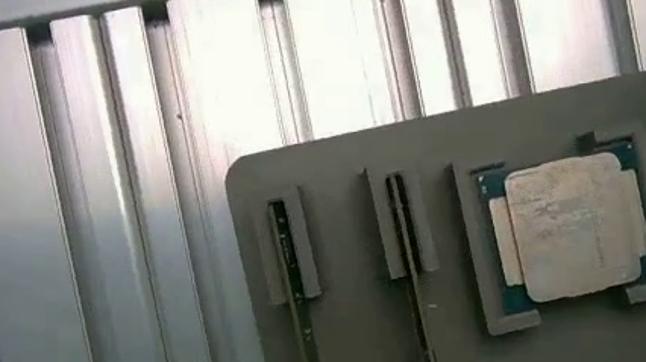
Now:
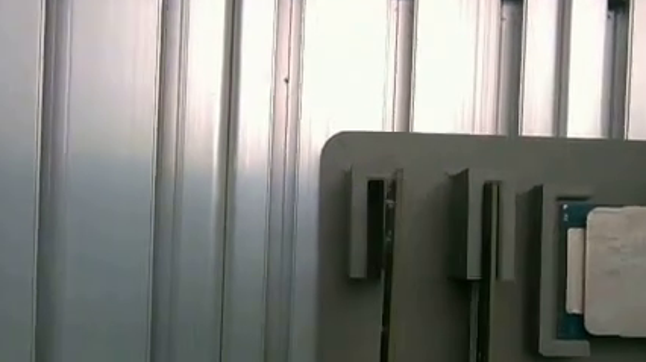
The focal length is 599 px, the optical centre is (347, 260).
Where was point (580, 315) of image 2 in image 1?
[521, 286]
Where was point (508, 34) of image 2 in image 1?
[390, 14]
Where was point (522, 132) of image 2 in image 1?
[424, 110]
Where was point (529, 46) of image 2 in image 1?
[412, 22]
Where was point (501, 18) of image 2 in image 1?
[378, 1]
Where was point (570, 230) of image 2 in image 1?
[492, 202]
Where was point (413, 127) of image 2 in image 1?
[313, 133]
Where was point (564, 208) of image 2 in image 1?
[480, 180]
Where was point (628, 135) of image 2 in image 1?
[535, 87]
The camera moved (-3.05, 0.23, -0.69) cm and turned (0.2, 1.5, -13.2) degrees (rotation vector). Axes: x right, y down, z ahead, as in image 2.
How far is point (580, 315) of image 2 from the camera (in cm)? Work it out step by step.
Same point in image 1: (521, 286)
Lens distortion: small
Corrected for the turn = (521, 286) rotated by (-0.2, -1.5, 13.2) degrees = (494, 325)
Shift in x = 494 − 580 = -86 px
Pixels from centre = 494 − 347 = 147 px
Depth = (focal length × move right − pixels from centre × move ahead) / shift = (599 × (-3.05) − 147 × (-0.69)) / (-86) = (-1826.95 − (-101.43)) / (-86) = -1725.52 / (-86) = 20.1 cm
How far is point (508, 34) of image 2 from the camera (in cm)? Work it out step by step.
Same point in image 1: (390, 14)
Lens distortion: small
Corrected for the turn = (390, 14) rotated by (-0.2, -1.5, 13.2) degrees = (429, 32)
Shift in x = 429 − 508 = -79 px
Pixels from centre = 429 − 347 = 82 px
Depth = (focal length × move right − pixels from centre × move ahead) / shift = (599 × (-3.05) − 82 × (-0.69)) / (-79) = (-1826.95 − (-56.58)) / (-79) = -1770.37 / (-79) = 22.4 cm
